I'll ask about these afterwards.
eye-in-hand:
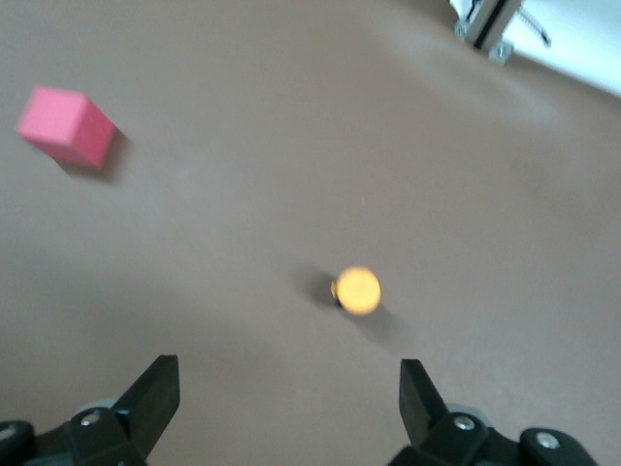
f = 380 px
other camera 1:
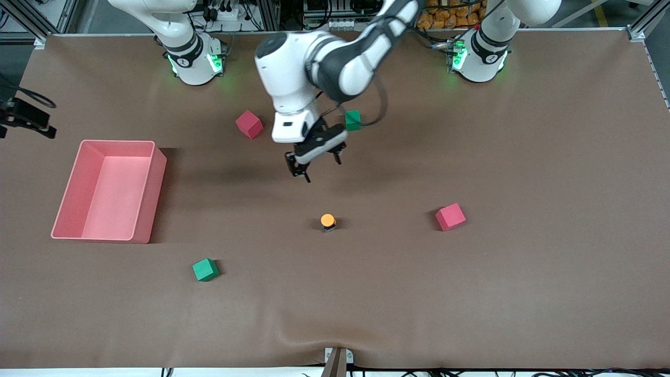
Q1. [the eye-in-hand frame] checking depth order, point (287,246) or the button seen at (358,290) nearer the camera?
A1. button seen at (358,290)

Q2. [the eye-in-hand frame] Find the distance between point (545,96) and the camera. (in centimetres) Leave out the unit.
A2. 47.0

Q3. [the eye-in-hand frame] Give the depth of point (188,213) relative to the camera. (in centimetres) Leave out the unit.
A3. 43.4

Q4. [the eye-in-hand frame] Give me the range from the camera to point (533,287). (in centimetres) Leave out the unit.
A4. 41.0

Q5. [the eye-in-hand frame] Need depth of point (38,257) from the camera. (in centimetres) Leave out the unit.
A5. 42.2

